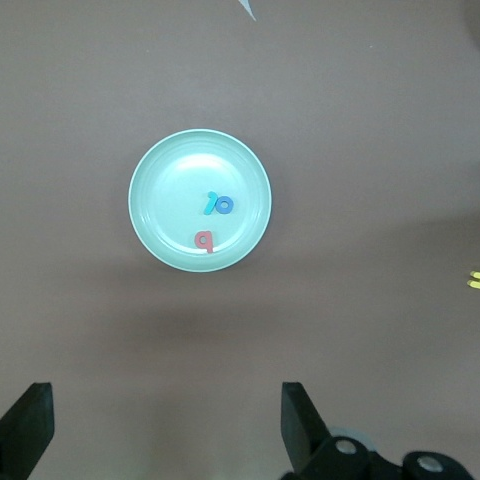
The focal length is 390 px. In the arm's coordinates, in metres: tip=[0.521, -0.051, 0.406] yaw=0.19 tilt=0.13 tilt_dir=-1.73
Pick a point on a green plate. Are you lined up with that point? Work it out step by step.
Green plate: at (200, 197)
Going straight down, the gripper lands at: (198, 229)
Offset right in the image ~ 0.004 m
Offset up in the image ~ 0.046 m
Image right, in the arm's axes = (cos(yaw), sin(yaw)) = (cos(0.19), sin(0.19)) = (0.982, 0.189)
Image up, in the arm's axes = (-sin(yaw), cos(yaw)) = (-0.189, 0.982)
Move = offset right * image right + offset up * image up = 0.004 * (0.982, 0.189) + 0.046 * (-0.189, 0.982) = (-0.005, 0.046) m
New position = tip + move = (0.521, -0.051) + (-0.005, 0.046) = (0.516, -0.005) m
Distance to move = sqrt((-0.005)**2 + 0.046**2) = 0.046 m
Lined up (within 0.02 m)? 0.046 >= 0.02, so no
